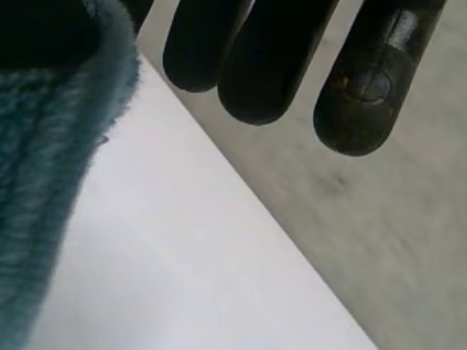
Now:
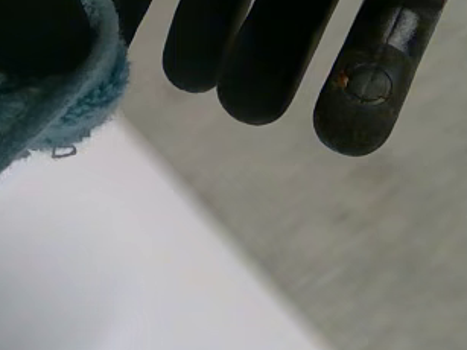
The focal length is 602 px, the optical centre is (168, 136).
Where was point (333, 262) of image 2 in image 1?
out of view
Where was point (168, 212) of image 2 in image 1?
[317, 314]
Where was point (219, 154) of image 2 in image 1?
[372, 256]
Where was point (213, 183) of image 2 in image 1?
[364, 286]
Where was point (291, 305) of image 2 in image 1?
out of view
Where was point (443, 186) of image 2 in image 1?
out of view
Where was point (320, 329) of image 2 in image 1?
out of view
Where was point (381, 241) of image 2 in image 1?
out of view
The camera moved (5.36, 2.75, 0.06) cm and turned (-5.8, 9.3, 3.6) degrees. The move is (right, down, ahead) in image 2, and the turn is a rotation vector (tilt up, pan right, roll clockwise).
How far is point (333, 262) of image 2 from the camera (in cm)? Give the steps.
Same point in image 1: out of view, so can't triangulate
Estimated depth ≈ 59.4 cm
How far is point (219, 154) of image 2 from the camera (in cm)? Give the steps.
Same point in image 1: (372, 256)
Lens distortion: small
Corrected for the turn = (372, 256) rotated by (5.8, -9.3, -3.6) degrees = (271, 181)
Disparity in x = 271 − 219 = 52 px
Pixels from centre = 271 − 168 = 103 px
Depth = (focal length × move right − pixels from centre × move ahead) / disparity = (602 × 5.36 − 103 × 0.06) / 52 = (3226.72 − 6.18) / 52 = 3220.54 / 52 = 61.9 cm
